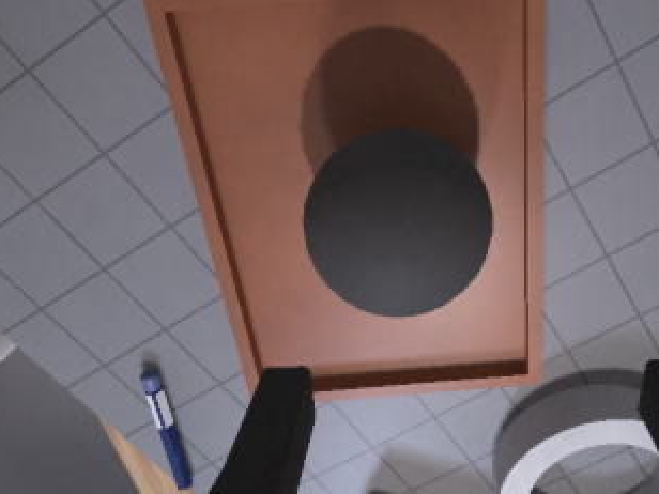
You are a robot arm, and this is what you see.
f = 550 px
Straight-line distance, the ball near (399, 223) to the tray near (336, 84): 7.4 centimetres.
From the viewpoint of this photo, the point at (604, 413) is 24.3 centimetres away.
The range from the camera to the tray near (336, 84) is 20.9 centimetres.
